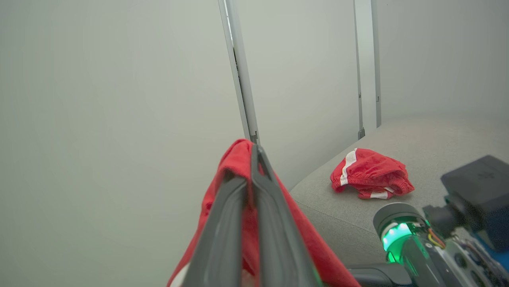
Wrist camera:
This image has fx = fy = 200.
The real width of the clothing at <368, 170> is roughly 12 centimetres.
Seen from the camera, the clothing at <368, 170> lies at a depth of 49 centimetres.
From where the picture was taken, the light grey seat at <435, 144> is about 71 centimetres away.
